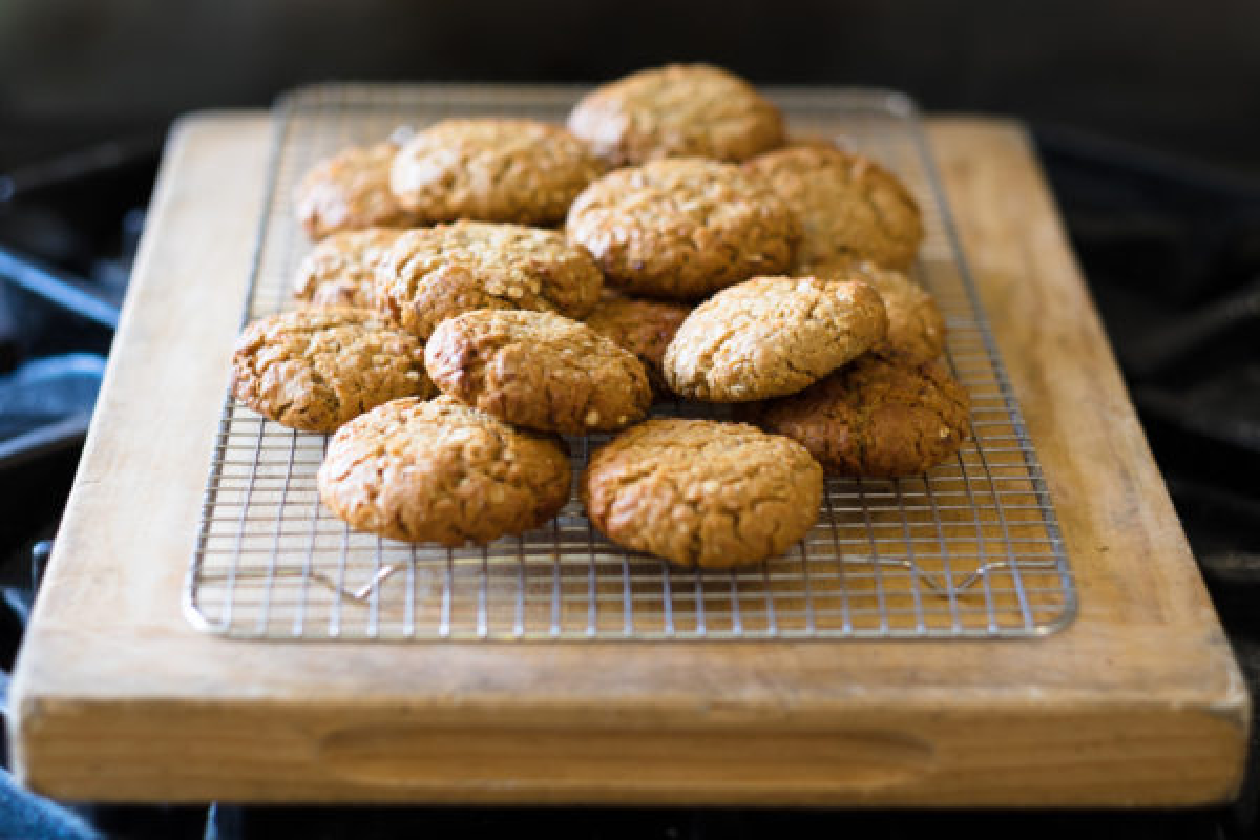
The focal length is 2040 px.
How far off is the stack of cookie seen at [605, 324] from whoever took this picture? About 67.0 cm from the camera.
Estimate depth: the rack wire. Around 60.5 cm.
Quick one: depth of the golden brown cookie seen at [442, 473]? Close to 59.4 cm.
